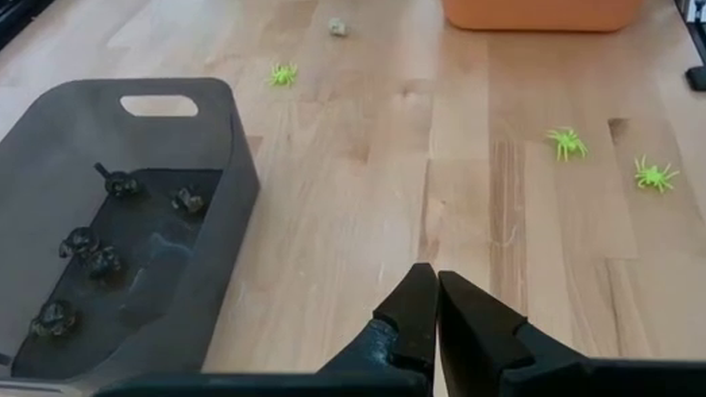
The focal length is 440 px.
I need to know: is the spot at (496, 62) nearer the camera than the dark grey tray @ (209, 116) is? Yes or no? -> no
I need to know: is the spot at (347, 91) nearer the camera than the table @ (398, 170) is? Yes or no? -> no
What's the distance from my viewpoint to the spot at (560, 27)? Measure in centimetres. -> 40.9 cm
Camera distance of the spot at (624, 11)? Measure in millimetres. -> 384 mm
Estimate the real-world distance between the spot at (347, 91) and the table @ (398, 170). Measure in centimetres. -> 10.9 cm
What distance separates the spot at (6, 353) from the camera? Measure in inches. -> 10.9 in
